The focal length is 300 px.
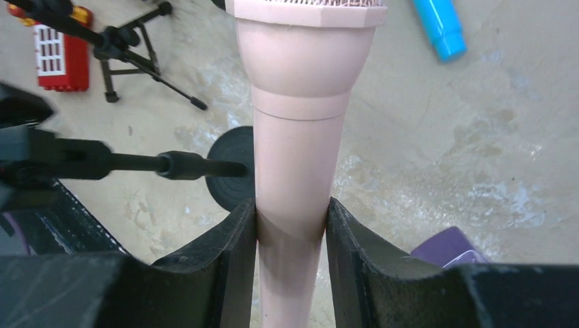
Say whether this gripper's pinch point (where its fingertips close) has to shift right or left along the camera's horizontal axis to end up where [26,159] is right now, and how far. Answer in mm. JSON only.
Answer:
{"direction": "left", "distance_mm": 102}

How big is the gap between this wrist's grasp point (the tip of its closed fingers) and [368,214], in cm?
20.1

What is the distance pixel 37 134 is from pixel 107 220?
37.2 cm

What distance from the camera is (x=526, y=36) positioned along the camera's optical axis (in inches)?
11.55

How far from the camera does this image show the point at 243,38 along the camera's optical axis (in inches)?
3.34

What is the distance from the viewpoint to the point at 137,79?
43.1 cm

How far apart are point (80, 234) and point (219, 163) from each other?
0.31m

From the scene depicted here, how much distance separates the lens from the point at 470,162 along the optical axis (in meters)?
0.30

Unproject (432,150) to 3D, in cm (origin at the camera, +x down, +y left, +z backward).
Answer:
(-1.8, -14.6, -31.3)

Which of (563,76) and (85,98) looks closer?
(563,76)

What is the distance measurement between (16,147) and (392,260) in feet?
0.46

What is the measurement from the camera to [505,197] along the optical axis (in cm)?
29.2

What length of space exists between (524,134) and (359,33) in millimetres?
297

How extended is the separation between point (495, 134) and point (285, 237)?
0.28 m

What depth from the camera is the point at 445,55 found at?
11.60 inches

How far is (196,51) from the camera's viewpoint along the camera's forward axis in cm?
40.4

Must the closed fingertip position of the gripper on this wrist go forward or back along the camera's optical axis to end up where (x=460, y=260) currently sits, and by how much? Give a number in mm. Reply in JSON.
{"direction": "forward", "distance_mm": 93}

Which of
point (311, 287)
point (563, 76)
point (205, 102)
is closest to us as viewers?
point (311, 287)

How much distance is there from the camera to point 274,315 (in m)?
0.16

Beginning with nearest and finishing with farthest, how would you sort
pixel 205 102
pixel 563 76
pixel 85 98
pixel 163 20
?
pixel 563 76 → pixel 205 102 → pixel 163 20 → pixel 85 98

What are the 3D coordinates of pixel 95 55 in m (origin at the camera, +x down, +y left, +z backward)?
(-0.130, 0.229, -0.338)

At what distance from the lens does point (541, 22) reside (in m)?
0.29

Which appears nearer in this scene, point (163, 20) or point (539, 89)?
point (539, 89)

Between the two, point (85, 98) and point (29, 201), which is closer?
point (29, 201)

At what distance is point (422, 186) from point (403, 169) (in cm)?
2.6

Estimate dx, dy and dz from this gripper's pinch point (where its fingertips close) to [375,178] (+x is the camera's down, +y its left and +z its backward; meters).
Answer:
(-0.014, -0.091, -0.180)

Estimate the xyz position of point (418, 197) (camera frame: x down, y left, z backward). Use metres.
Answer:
(0.031, -0.131, -0.315)
